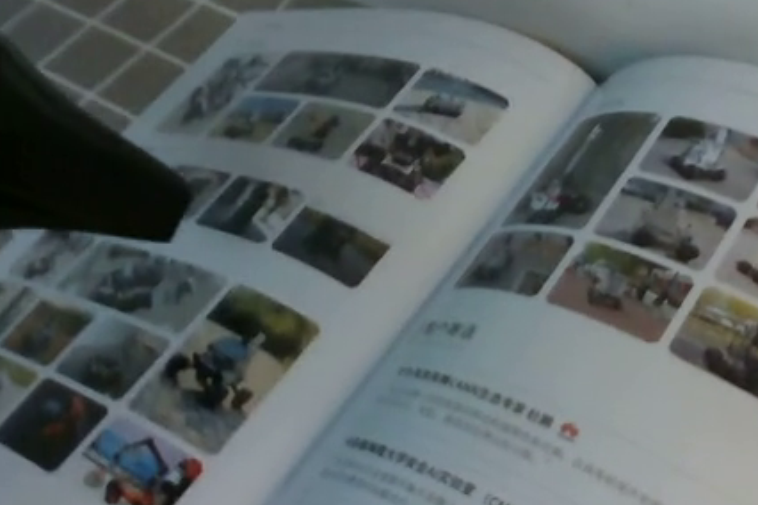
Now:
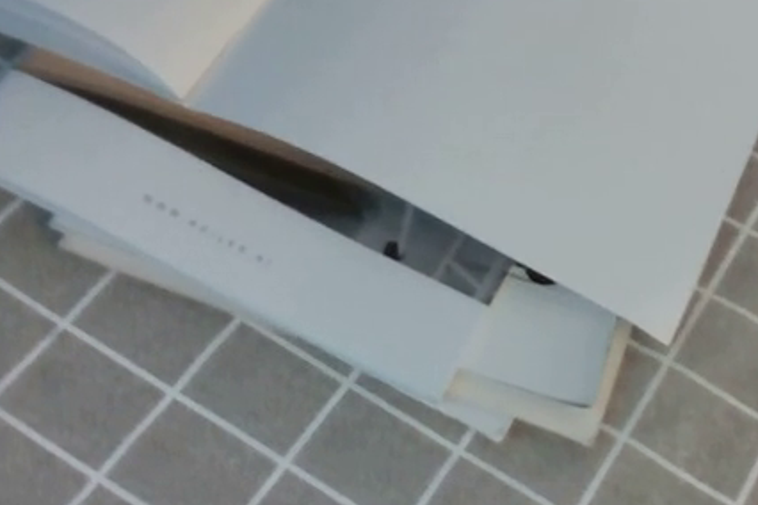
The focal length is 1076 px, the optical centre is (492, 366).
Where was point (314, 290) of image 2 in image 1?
out of view
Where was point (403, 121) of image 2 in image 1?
out of view
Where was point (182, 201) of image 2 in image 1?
out of view
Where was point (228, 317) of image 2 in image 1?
out of view
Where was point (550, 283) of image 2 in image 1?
out of view
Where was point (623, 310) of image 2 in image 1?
out of view
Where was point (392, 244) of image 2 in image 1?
out of view
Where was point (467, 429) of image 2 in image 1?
out of view
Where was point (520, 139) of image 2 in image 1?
out of view
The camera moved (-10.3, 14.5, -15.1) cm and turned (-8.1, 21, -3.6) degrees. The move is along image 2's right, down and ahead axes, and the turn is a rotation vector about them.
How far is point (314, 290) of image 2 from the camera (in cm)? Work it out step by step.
In image 1: out of view, so can't triangulate
Depth by eye: about 40.2 cm
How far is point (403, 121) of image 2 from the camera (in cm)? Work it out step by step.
In image 1: out of view, so can't triangulate
Depth by eye: about 42.0 cm
